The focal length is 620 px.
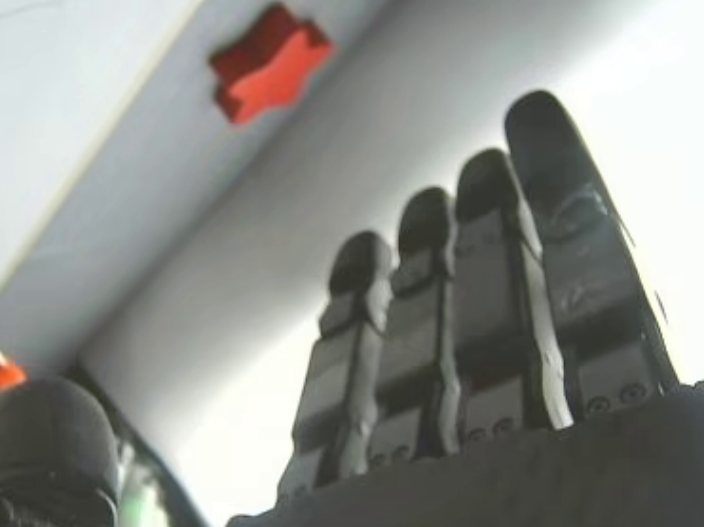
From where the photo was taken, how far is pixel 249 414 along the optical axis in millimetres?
467

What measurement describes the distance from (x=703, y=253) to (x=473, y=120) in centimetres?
14.4

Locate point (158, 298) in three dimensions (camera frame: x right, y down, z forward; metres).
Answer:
(-0.147, 0.027, 0.480)

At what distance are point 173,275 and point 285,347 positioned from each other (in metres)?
0.10

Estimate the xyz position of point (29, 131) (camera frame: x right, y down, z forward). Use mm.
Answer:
(-113, -45, 231)

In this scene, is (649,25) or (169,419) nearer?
(649,25)

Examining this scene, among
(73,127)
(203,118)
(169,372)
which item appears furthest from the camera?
(169,372)

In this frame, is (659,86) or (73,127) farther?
(659,86)

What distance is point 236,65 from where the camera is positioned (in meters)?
0.29

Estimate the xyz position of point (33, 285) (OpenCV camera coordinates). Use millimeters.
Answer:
(-172, 12, 343)

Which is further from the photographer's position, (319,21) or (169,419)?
(169,419)

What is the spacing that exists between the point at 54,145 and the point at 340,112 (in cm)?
18.8

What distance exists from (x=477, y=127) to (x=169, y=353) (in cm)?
28.4

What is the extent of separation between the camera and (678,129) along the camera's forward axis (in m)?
0.34

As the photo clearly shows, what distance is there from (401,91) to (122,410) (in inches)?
13.56

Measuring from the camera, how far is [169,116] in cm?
29.6

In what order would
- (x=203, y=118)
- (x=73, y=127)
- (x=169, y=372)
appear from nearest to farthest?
(x=73, y=127) → (x=203, y=118) → (x=169, y=372)

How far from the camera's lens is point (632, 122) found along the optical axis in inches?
13.45

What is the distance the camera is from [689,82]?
1.086 ft

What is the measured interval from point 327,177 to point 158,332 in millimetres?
190

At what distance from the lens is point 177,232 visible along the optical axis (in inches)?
17.09

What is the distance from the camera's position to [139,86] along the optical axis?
0.26 metres

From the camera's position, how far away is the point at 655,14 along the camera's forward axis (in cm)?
33.2
